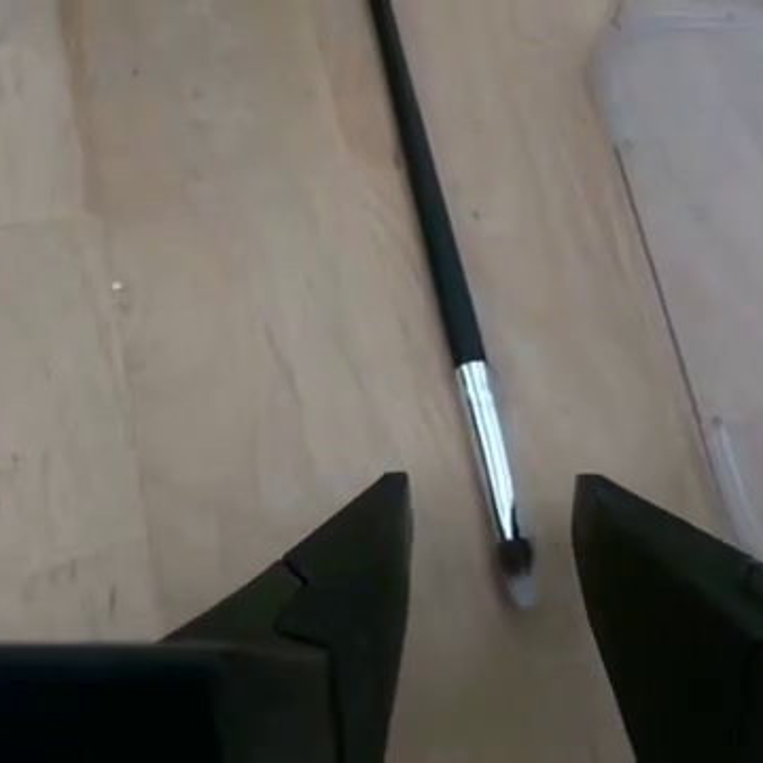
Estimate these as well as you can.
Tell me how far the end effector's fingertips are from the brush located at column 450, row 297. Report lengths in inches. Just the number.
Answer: 1.4
